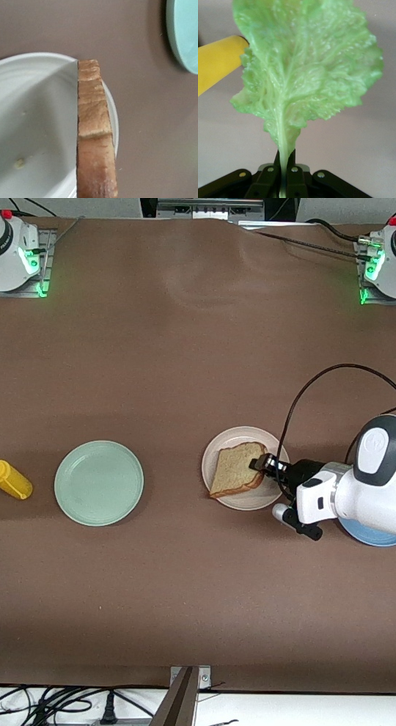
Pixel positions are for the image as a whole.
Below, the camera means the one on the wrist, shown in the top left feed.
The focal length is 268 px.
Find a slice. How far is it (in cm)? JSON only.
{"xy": [94, 144], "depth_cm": 12.7}
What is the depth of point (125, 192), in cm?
38.5
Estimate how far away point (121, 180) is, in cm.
37.0
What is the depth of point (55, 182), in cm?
26.2
